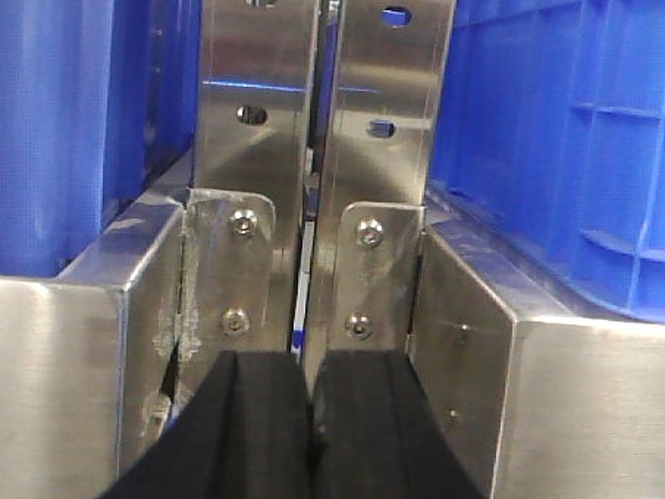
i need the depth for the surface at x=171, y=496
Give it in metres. The surface at x=171, y=496 lies at roughly 0.078 metres from the camera.
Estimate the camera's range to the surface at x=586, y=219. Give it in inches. The surface at x=586, y=219 sits 12.1 inches from the camera.
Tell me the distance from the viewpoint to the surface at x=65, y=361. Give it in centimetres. From the viewpoint of this photo, the surface at x=65, y=361 is 20.9 centimetres away.
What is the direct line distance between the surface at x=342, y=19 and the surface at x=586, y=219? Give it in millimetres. The estimated distance from the surface at x=586, y=219 to the surface at x=342, y=19 is 129 millimetres.
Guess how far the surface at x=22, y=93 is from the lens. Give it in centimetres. Looking through the camera, the surface at x=22, y=93 is about 22.0 centimetres away.
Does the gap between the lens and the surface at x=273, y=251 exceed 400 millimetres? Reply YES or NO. NO
